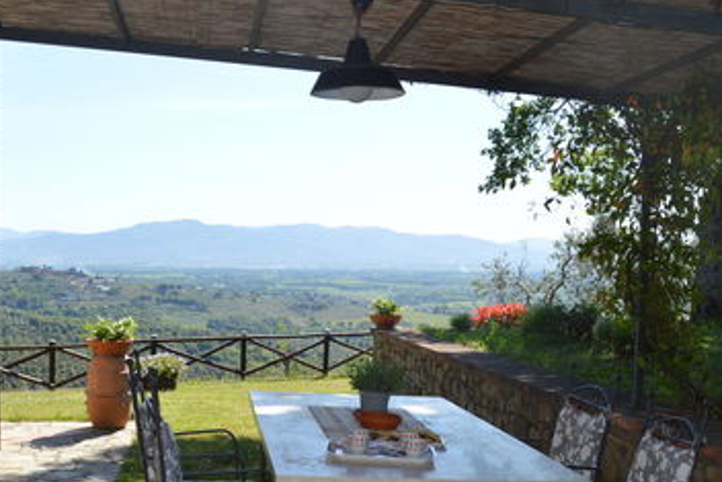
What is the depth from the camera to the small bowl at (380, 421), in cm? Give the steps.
Edges: (355, 418), (401, 420)
Physical size across the view ≈ 20.3 cm
Size in pixels = √((401 − 355)² + (420 − 418)²) = 46 px
Focal length ≈ 900 px
Distance from the camera = focal length × physical size ÷ size in pixels = 900 × 20.3 ÷ 46 = 397.2 cm
